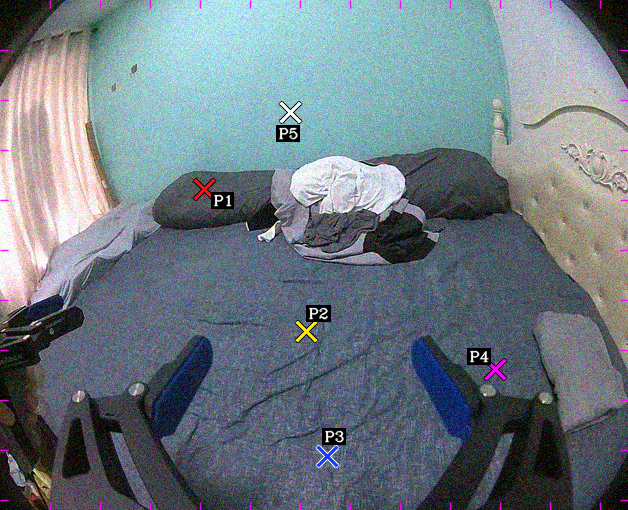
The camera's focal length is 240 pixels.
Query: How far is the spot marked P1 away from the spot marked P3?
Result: Approximately 46.8 inches.
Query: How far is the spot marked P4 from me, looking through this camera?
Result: Approximately 13.6 inches.
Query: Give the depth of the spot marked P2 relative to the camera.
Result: Approximately 20.9 inches.
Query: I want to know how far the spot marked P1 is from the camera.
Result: Approximately 42.5 inches.
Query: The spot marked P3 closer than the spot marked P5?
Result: Yes.
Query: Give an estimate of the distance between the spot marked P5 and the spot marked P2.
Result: Approximately 41.3 inches.
